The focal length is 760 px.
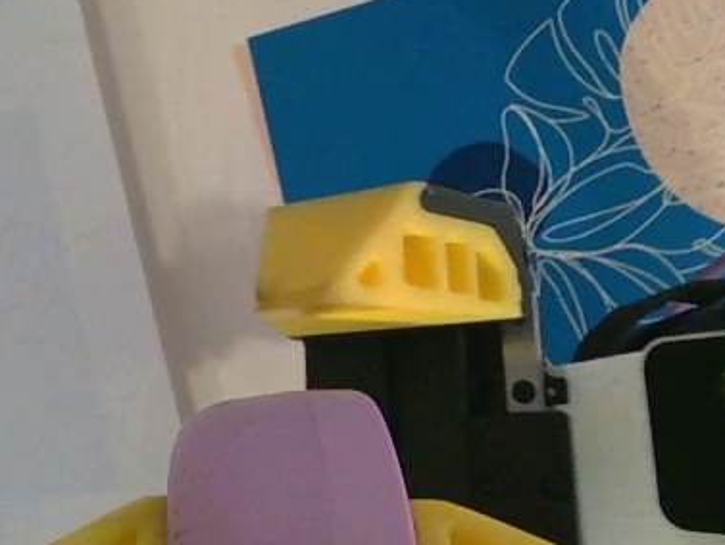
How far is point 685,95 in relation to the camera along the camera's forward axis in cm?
67.4

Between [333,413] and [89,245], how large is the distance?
55.7 centimetres

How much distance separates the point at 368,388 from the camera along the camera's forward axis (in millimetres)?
198

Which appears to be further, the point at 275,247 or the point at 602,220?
the point at 602,220

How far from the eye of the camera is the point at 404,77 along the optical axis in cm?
70.6

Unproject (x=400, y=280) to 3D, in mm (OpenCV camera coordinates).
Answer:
(7, 1, 140)

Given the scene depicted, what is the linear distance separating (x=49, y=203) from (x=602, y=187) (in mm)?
471

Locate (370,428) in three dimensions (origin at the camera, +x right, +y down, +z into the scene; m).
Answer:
(0.001, 0.018, 0.086)

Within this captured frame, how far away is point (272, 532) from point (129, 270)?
61.8cm

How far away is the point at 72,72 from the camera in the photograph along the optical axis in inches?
24.64

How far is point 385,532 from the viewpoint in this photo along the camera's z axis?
0.252 feet

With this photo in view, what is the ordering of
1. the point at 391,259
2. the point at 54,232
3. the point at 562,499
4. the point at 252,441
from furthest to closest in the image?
the point at 54,232 > the point at 562,499 > the point at 391,259 > the point at 252,441

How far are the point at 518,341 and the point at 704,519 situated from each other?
0.185ft

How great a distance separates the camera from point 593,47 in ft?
2.23

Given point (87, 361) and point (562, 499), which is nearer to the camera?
point (562, 499)

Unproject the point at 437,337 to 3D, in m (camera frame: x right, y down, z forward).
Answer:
(0.019, 0.017, 0.197)

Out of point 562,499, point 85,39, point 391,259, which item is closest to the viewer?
point 391,259

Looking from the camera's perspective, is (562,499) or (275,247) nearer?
(275,247)

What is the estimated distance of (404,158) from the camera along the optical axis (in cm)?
71.3

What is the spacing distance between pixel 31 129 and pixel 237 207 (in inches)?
9.21

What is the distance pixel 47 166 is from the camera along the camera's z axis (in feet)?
1.83

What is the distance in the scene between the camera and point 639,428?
182 millimetres

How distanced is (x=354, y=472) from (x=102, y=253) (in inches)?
22.79
